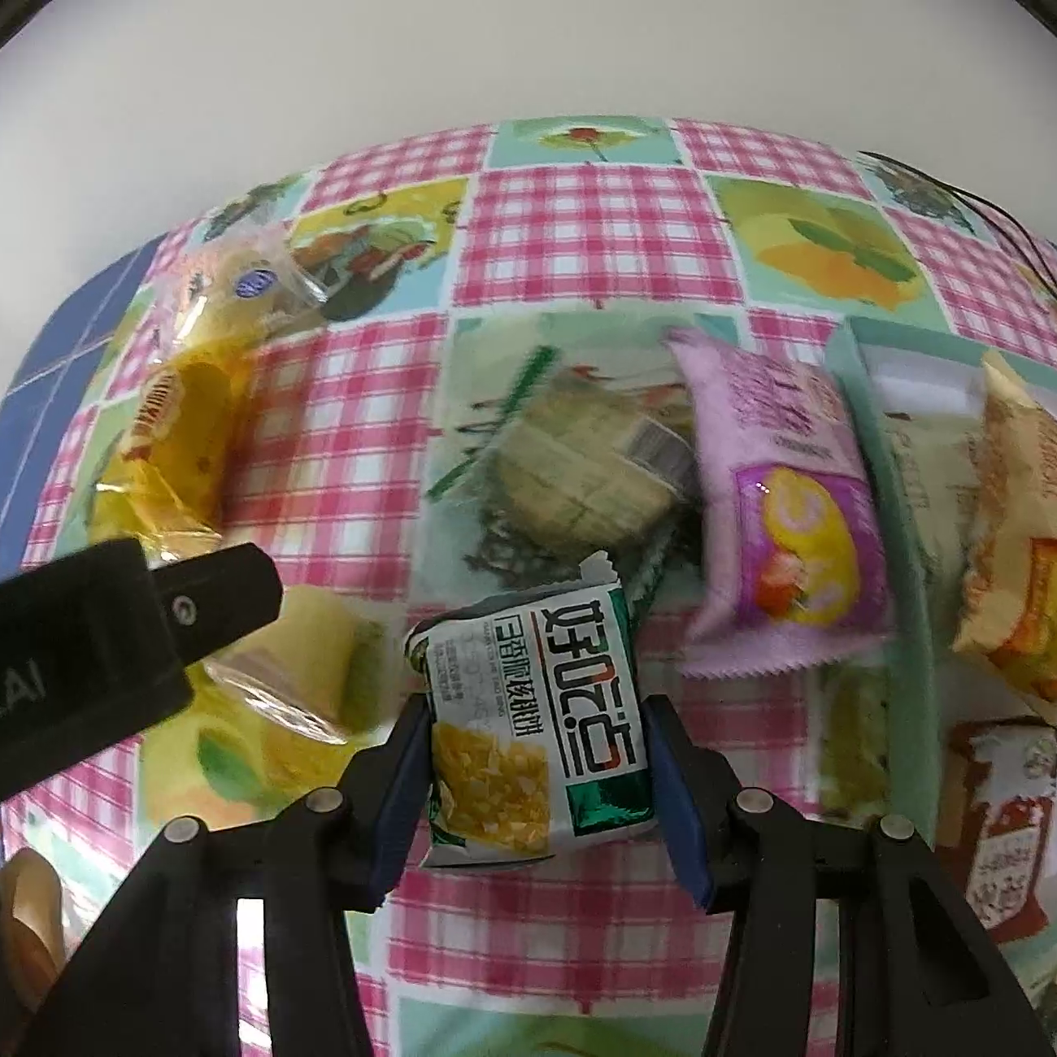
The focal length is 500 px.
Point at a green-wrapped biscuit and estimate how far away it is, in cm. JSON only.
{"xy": [579, 480], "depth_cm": 13.3}
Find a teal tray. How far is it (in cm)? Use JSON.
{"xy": [910, 570], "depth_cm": 10.6}
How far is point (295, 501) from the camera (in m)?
0.168
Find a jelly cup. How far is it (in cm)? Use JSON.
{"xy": [305, 660], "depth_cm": 12.0}
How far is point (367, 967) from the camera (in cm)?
11.4
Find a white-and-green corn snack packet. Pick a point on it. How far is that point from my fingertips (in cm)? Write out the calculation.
Where the fingertips would meet: at (536, 710), depth ≈ 12.9 cm
White-and-green corn snack packet: at (534, 716), depth ≈ 10.7 cm
Forward = object depth - fingertip depth = 10.7 - 12.9 = -2.2 cm
Right of the fingertips ≈ -0.1 cm
Down from the fingertips ≈ -0.5 cm
Total distance = √(forward² + right² + down²) = √((-2.2)² + (-0.1)² + (-0.5)²) = 2.3 cm
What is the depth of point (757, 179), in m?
0.194
